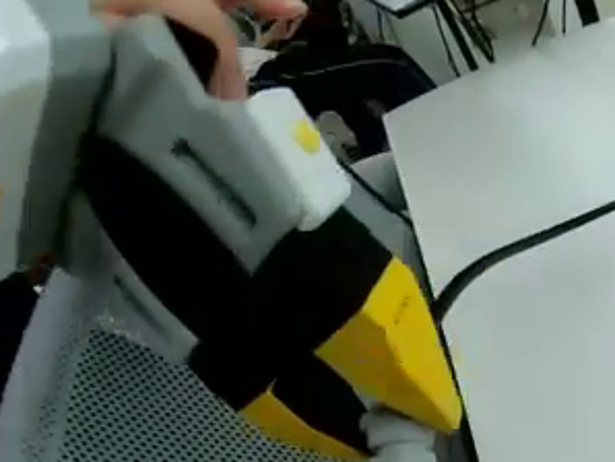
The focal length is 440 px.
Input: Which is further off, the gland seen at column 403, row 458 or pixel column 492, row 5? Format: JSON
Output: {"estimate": "pixel column 492, row 5"}
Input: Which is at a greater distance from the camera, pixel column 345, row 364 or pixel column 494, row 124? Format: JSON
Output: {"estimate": "pixel column 494, row 124"}
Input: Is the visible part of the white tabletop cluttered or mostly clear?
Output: Mostly clear
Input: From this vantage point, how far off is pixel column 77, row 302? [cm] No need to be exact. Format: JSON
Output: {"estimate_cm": 21}
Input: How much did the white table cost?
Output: I can't tell the table's price from a photo.
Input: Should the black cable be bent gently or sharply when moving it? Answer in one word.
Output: Gently
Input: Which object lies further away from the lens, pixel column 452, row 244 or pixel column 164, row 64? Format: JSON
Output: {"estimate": "pixel column 452, row 244"}
